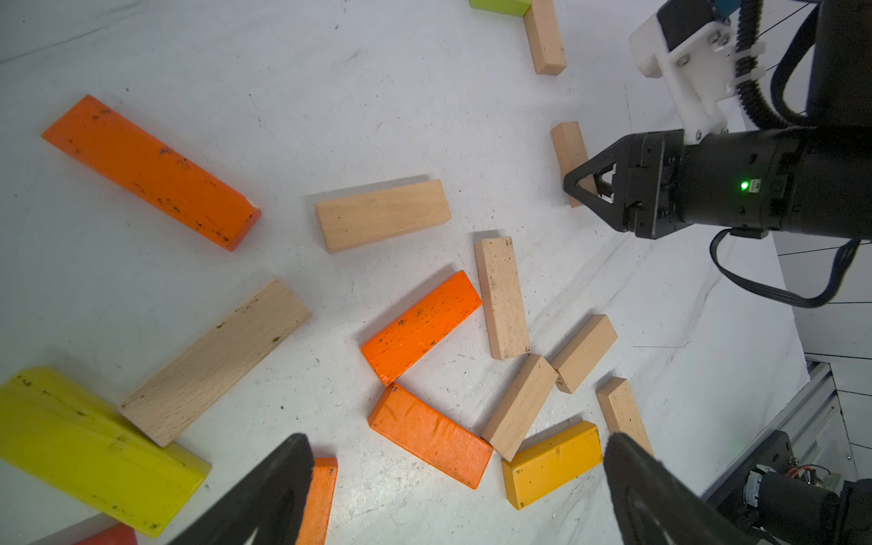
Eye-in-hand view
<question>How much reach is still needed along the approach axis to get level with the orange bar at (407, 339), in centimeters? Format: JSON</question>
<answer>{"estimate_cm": 10.2}</answer>
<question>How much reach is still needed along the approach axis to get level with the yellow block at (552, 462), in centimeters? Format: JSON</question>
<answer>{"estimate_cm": 8.9}</answer>
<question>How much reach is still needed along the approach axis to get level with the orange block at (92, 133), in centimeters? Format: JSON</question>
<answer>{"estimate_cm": 10.2}</answer>
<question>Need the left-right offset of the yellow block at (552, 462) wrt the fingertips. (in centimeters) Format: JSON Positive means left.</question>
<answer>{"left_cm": -8.1}</answer>
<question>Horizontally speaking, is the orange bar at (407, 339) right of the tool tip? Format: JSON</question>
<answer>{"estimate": false}</answer>
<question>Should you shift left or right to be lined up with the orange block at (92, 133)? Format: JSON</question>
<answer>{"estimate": "left"}</answer>
